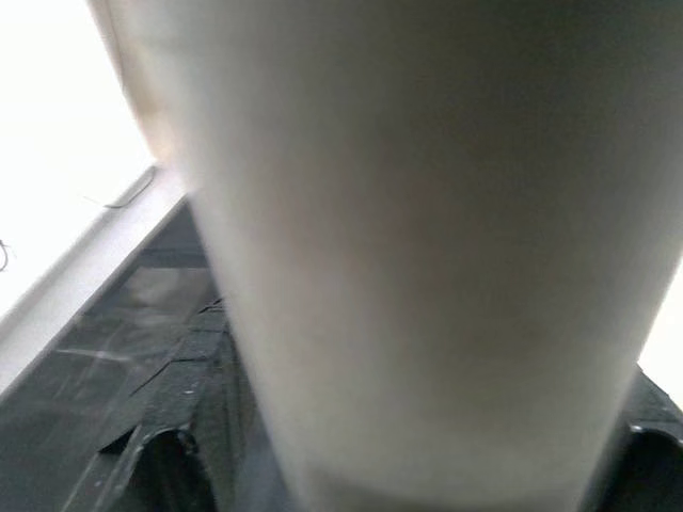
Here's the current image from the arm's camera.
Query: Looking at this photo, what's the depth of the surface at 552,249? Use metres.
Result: About 0.034 metres.
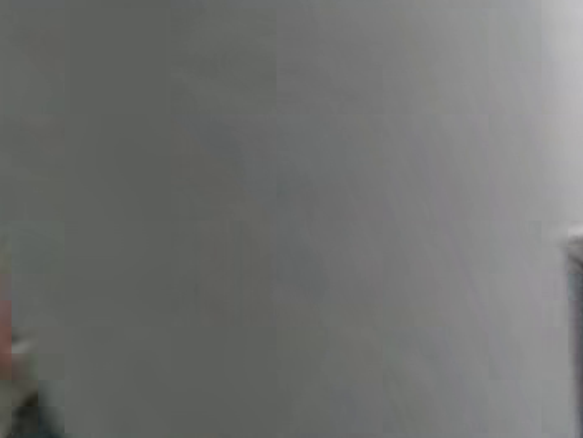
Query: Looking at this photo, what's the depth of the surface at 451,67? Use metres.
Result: About 0.047 metres.
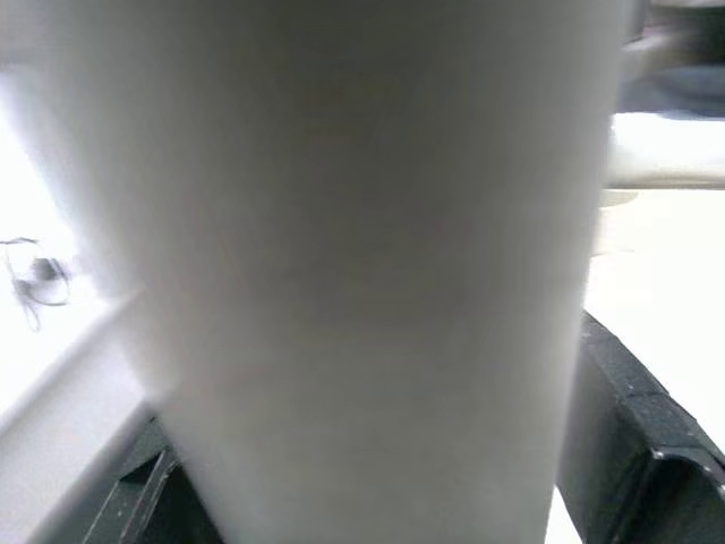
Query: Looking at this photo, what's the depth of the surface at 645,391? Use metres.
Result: About 0.065 metres.
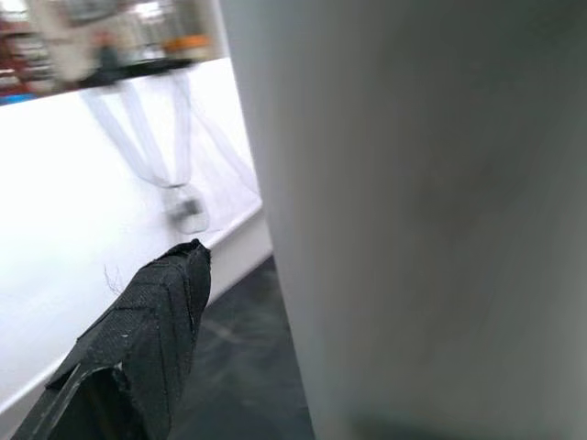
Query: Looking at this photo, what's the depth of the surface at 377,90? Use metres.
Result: About 0.030 metres.
